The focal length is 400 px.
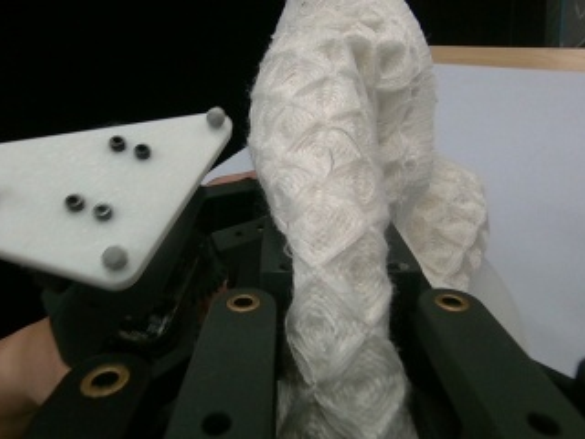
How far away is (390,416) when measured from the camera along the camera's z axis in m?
0.07

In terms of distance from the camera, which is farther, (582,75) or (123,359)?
(582,75)

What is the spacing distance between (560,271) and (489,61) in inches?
13.58

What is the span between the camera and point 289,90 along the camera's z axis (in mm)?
83

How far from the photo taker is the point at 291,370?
0.246 ft

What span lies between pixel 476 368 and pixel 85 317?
11.8 cm

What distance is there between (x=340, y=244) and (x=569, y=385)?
0.04 m

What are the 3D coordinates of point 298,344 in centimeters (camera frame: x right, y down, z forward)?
(0.1, 2.3, 7.2)

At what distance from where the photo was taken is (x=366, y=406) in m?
0.07

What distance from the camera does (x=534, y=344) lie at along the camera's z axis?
0.22 m

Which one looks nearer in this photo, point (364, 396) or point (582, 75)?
point (364, 396)

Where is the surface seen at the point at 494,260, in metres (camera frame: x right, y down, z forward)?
(0.134, 0.027, 0.263)

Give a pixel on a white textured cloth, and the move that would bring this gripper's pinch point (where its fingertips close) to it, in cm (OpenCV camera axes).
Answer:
(344, 211), offset (0.1, -0.8, -3.7)

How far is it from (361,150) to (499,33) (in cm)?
146.2

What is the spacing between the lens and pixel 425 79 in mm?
104

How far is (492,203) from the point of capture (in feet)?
0.99

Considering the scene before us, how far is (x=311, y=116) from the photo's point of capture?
0.08 meters

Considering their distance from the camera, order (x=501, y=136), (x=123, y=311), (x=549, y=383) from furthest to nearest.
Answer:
(x=501, y=136) → (x=123, y=311) → (x=549, y=383)
